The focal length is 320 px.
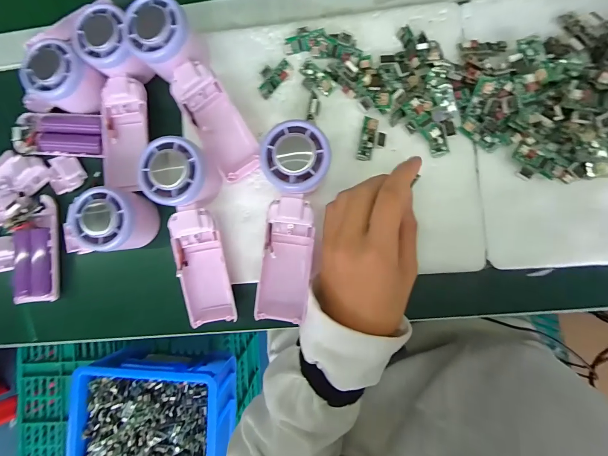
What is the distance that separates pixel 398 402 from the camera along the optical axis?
0.341 meters

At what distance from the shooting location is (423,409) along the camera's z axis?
0.319 metres

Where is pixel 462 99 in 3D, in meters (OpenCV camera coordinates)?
(0.138, -0.113, 0.281)

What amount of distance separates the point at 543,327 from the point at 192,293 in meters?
0.732

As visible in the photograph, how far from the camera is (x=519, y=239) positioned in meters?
0.289

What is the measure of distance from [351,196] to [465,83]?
0.151 m

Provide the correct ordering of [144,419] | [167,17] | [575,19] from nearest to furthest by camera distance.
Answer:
1. [167,17]
2. [575,19]
3. [144,419]

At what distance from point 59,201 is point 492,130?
413 millimetres

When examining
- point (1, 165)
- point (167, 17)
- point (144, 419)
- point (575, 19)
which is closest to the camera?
point (167, 17)

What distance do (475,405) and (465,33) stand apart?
0.337 metres

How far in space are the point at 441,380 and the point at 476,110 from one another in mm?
264

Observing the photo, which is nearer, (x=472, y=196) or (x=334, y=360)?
(x=334, y=360)

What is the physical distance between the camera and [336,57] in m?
0.293

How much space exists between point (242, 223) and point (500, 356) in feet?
0.912

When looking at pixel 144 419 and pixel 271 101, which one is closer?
pixel 271 101

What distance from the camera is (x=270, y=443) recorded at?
0.290 meters

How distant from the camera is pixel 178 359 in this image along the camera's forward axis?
646 mm

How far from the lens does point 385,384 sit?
1.212 ft

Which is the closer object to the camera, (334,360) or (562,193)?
(334,360)

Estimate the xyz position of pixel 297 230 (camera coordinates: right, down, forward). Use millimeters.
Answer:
(-6, 2, 273)

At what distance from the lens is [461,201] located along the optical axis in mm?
292

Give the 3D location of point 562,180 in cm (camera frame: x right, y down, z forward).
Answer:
(22.2, -4.2, 28.3)

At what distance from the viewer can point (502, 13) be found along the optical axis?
0.296 m
